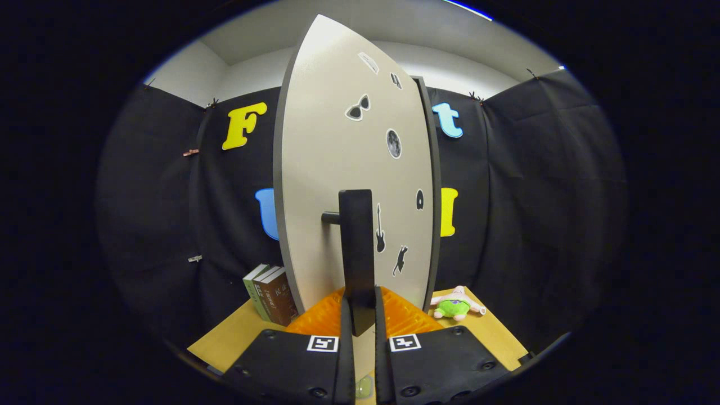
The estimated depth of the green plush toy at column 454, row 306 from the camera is 51.4 cm.
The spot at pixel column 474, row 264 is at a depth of 105.4 cm.
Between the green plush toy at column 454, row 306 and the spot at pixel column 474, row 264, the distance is 69.4 cm.
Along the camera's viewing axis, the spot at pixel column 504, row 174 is 89.0 cm out.
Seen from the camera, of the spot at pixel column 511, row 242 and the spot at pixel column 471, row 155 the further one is the spot at pixel column 471, row 155.
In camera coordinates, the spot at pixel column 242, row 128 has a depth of 80.9 cm.
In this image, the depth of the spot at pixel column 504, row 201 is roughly 90.2 cm.
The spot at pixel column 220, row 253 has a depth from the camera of 80.9 cm.
